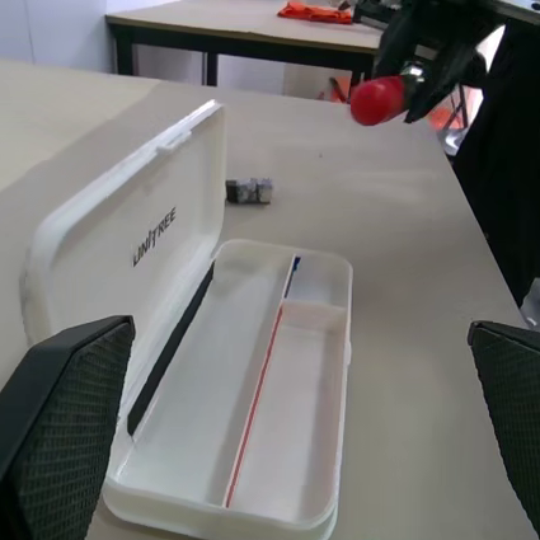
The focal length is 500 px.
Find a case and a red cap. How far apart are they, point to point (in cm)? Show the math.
Case: pixel (228, 445), depth ≈ 20.4 cm
Red cap: pixel (378, 99), depth ≈ 26.1 cm
Difference in the image plane ≈ 18.0 cm
Depth difference = 26.1 - 20.4 = 5.7 cm
Distance = √(difference in the image plane² + depth difference²) = √(18.0² + 5.7²) = 18.9 cm
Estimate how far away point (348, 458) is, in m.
0.206
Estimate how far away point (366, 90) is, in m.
0.263
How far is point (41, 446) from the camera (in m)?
0.063
